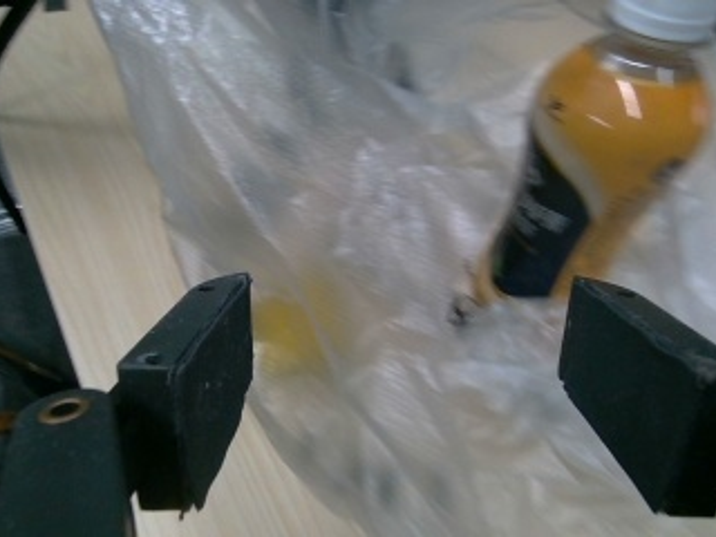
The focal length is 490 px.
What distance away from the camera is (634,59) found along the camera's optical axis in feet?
0.49

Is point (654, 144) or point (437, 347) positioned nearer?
point (654, 144)

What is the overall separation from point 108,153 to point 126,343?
0.16 m

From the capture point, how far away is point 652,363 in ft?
0.25

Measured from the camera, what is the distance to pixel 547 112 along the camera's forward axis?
0.17m

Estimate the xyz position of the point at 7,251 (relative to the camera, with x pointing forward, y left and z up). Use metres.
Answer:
(0.392, 0.283, 0.014)

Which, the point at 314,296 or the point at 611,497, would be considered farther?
the point at 314,296

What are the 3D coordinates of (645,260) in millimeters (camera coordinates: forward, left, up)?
(250, -149, 4)

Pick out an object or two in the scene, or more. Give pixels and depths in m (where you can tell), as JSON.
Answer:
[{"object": "orange bottle", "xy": [600, 168], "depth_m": 0.165}, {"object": "clear plastic bag", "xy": [356, 224]}]

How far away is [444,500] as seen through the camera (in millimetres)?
200

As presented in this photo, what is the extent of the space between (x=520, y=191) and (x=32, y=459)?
191 millimetres

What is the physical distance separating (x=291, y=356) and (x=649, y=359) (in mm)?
183

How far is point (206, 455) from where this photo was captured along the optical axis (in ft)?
0.25

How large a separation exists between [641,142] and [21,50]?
0.50m

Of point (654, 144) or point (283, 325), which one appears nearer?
point (654, 144)

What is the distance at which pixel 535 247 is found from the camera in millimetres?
207

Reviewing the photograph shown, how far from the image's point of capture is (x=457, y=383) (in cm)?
22.8

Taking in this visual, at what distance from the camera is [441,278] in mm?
262
